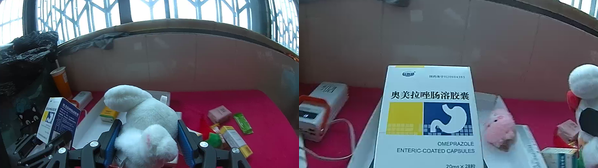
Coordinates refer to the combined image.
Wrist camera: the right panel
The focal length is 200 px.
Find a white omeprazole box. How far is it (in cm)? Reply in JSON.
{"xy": [430, 137], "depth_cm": 9.0}
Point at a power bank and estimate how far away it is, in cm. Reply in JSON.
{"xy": [313, 114], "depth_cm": 30.3}
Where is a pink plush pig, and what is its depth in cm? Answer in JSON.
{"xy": [500, 128], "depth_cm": 32.4}
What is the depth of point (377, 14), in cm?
40.5
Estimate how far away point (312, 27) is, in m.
0.400
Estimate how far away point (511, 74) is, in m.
0.499
